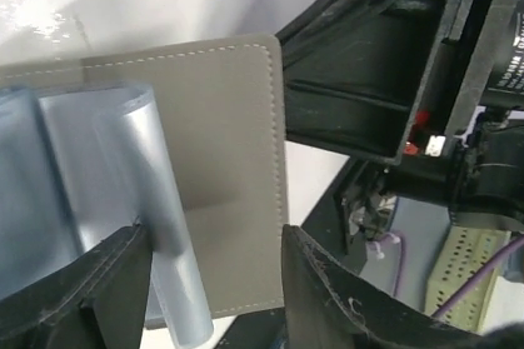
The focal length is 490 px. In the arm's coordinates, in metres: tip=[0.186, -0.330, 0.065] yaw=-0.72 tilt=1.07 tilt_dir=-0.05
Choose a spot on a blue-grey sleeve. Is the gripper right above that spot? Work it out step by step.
Blue-grey sleeve: at (153, 210)
Spot straight below the gripper: (175, 217)
Error right in the image ≈ -0.016 m
Error up in the image ≈ 0.009 m
Image right, in the arm's axes = (cos(yaw), sin(yaw)) = (cos(-0.72), sin(-0.72)) = (0.752, -0.659)
Image up, in the arm's axes = (-sin(yaw), cos(yaw)) = (0.659, 0.752)
Move = error right × image right + error up × image up = -0.016 × (0.752, -0.659) + 0.009 × (0.659, 0.752) = (-0.006, 0.017) m
New position = tip + move = (0.186, -0.330) + (-0.006, 0.017) = (0.180, -0.313) m
Length of the move = √((-0.006)² + 0.017²) = 0.018 m
Lined up (within 0.02 m)? 0.018 < 0.02, so yes
